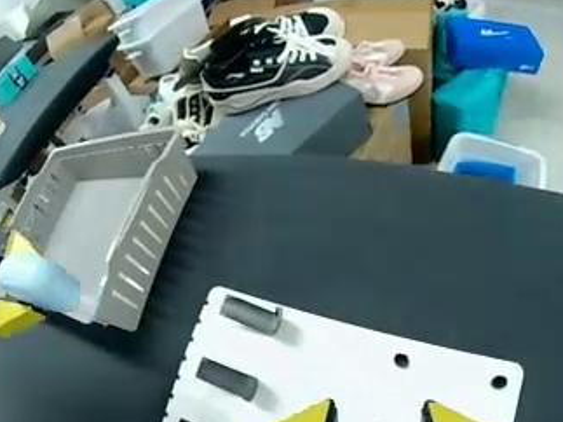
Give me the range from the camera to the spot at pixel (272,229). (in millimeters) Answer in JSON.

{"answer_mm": 393}

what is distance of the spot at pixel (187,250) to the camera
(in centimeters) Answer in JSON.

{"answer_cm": 42.2}

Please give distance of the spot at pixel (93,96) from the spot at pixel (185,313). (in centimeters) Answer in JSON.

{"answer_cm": 227.2}

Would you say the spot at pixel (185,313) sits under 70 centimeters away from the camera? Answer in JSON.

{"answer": true}

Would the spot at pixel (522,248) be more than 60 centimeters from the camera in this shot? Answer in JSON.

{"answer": false}

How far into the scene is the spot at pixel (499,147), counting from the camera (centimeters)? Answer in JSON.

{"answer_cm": 97.2}

